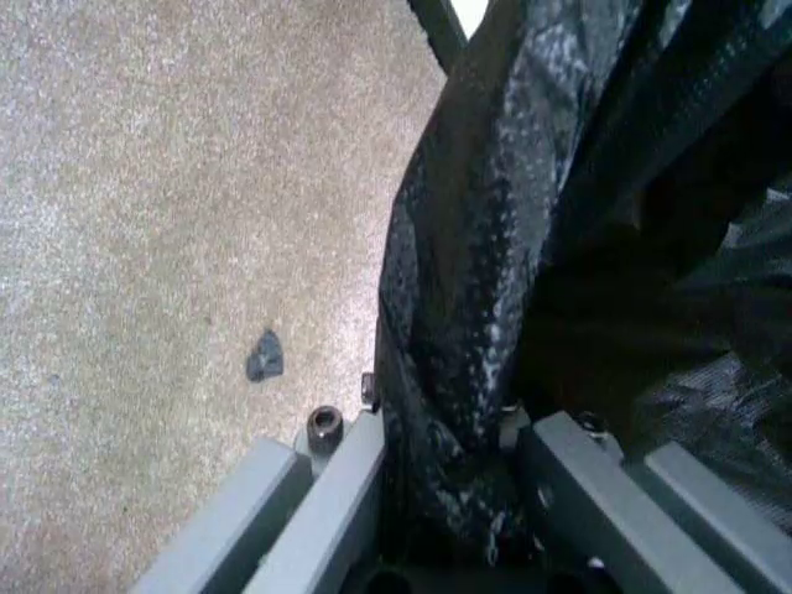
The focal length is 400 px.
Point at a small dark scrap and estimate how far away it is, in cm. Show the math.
Position in the image: (264, 354)
Endpoints: (249, 355), (282, 355)
Apparent size = 282 - 249 = 33 px
Physical size: about 3.8 cm
Distance = focal length * physical size / apparent size = 400 * 3.8 / 33 = 46.1 cm
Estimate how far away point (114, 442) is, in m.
0.349
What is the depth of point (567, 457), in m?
0.079
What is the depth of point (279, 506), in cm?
7.6
